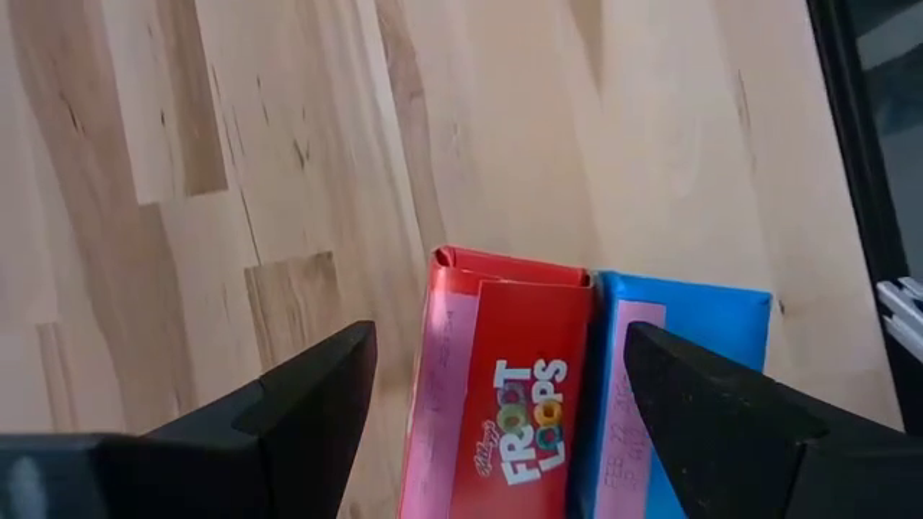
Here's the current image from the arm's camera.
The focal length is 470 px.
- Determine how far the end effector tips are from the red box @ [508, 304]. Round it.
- About 1 centimeter
